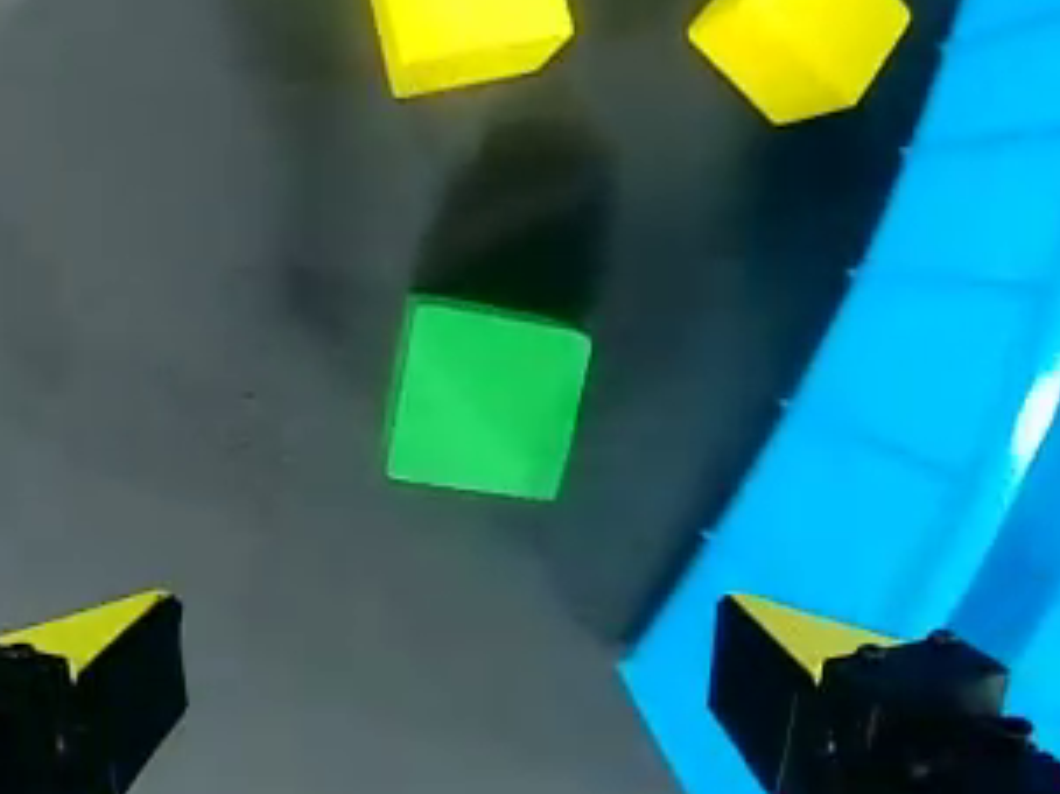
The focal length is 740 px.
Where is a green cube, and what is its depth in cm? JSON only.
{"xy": [488, 397], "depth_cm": 11.7}
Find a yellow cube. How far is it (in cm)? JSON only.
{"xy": [806, 22], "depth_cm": 11.6}
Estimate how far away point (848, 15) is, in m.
0.115
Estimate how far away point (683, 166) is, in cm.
14.7
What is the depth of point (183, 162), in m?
0.136
